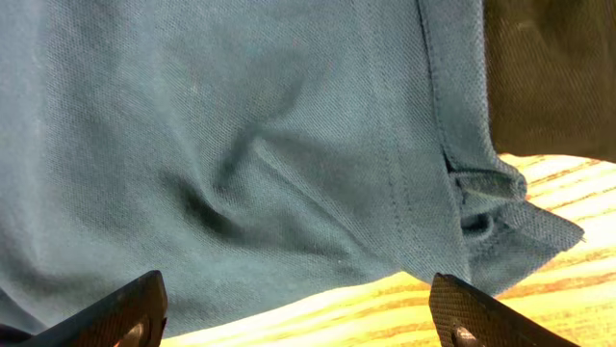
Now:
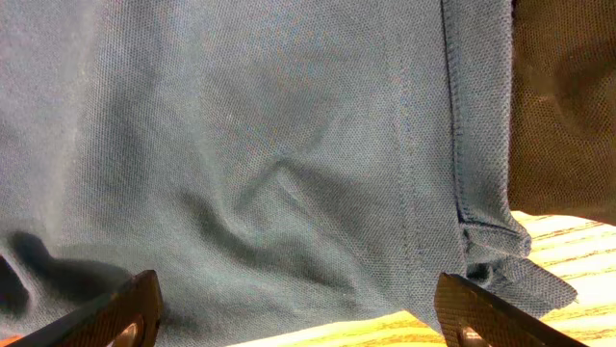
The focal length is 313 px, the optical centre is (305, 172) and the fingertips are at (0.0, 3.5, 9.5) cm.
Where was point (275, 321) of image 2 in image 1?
[275, 294]
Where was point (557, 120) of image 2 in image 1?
[539, 49]
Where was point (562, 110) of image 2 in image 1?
[543, 36]
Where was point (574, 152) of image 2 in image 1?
[559, 82]
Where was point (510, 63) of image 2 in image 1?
out of view
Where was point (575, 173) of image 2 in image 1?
[562, 105]
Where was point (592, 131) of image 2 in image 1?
[578, 56]
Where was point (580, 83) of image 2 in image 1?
[561, 5]
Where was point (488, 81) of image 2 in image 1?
[457, 10]
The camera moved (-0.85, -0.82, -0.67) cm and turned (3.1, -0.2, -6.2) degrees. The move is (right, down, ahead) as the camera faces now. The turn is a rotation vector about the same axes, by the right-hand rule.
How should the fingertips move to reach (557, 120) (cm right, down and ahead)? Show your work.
Same point in image 1: (539, 49)
Lens distortion: small
With the camera's turn undone = (539, 49) rotated by (-3.1, 0.2, 6.2) degrees = (547, 93)
Disparity in y = 93 - 120 = -27 px
Pixels from centre = 93 - 172 = -79 px
Depth = (focal length * move down - pixels from centre * move ahead) / disparity = (313 * (-0.82) - (-79) * (-0.67)) / (-27) = (-256.66 - 52.93) / (-27) = -309.59 / (-27) = 11.5 cm
Right of the camera = (x - centre x) * depth / focal length = (557 - 305) * 11.5 / 313 = 9.3 cm
Down from the camera = (y - centre y) * depth / focal length = (120 - 172) * 11.5 / 313 = -1.9 cm
From the fingertips = (right, down, depth) - fingertips = (9.3, -1.9, 11.5) - (0.0, 3.5, 9.5) = (9.3, -5.4, 2.0) cm
Is that point where the fingertips would close? no
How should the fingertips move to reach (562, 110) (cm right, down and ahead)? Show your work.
Same point in image 1: (543, 36)
Lens distortion: small
With the camera's turn undone = (543, 36) rotated by (-3.1, 0.2, 6.2) degrees = (552, 81)
Disparity in y = 81 - 110 = -29 px
Pixels from centre = 81 - 172 = -91 px
Depth = (focal length * move down - pixels from centre * move ahead) / disparity = (313 * (-0.82) - (-91) * (-0.67)) / (-29) = (-256.66 - 60.97) / (-29) = -317.63 / (-29) = 11.0 cm
Right of the camera ~ 9.2 cm
Down from the camera ~ -2.2 cm
From the fingertips = (right, down, depth) - fingertips = (9.2, -2.2, 11.0) - (0.0, 3.5, 9.5) = (9.2, -5.7, 1.5) cm
Is that point where the fingertips would close? no
